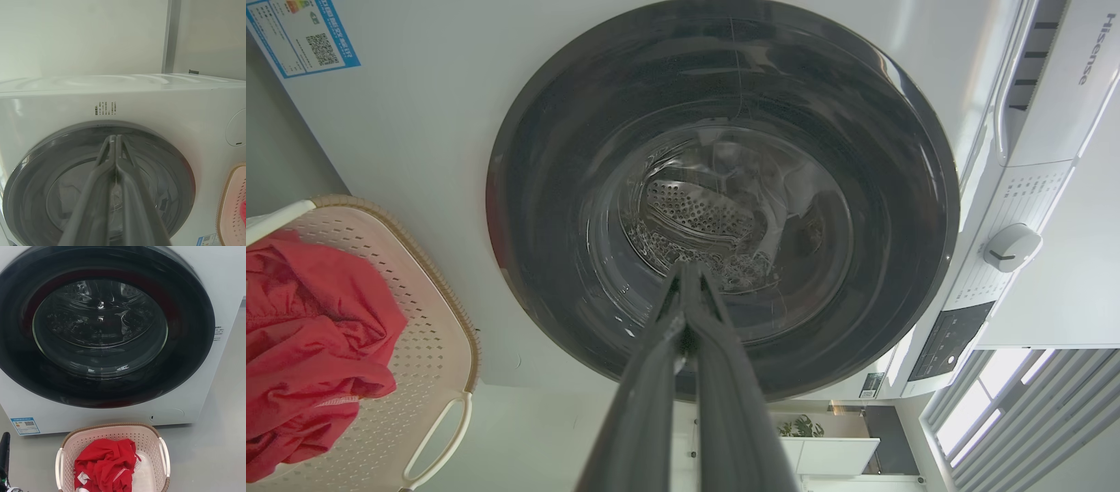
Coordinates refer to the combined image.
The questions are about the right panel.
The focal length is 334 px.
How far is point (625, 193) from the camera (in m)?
0.357
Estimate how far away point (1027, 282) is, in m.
0.377
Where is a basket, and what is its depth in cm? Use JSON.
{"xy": [444, 328], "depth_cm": 41.6}
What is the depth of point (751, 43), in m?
0.232
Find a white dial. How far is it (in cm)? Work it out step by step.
Position in the image: (1010, 248)
Opposite edges: (997, 232), (1025, 261)
Size in the image = √((1025 − 997)² + (261 − 232)²) = 40 px
True size ≈ 4.2 cm
Depth = focal length × true size ÷ size in the image = 334 × 4.2 ÷ 40 = 35.1 cm
